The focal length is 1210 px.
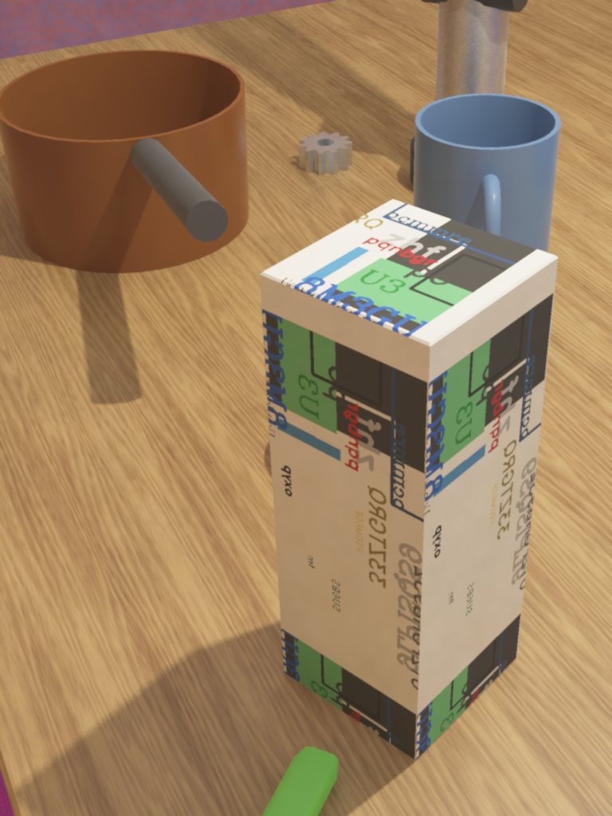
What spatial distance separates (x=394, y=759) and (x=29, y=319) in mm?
405

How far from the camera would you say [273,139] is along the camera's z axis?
0.99m

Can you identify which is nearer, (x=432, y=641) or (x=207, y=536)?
(x=432, y=641)

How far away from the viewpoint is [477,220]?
2.378 ft

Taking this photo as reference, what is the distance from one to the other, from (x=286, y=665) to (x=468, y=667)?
0.08 m

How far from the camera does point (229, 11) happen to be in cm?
318.2

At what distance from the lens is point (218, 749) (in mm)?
487

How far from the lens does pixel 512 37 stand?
1.17 meters

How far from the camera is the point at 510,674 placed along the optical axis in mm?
515

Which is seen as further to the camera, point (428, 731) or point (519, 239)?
point (519, 239)

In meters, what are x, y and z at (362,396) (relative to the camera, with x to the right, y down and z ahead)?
(0.019, -0.004, 0.398)

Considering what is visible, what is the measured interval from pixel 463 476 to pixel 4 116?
537 millimetres

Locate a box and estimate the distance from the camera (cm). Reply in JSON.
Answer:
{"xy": [404, 460], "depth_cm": 39.8}

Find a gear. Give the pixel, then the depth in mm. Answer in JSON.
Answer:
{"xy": [325, 153], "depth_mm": 921}

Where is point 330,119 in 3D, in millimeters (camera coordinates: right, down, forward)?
(21, -243, 1017)

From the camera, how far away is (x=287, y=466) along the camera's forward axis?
44.6 cm

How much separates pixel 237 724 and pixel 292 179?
0.52 metres

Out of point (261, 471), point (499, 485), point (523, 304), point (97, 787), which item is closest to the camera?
point (523, 304)

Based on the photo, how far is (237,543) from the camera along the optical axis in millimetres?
588
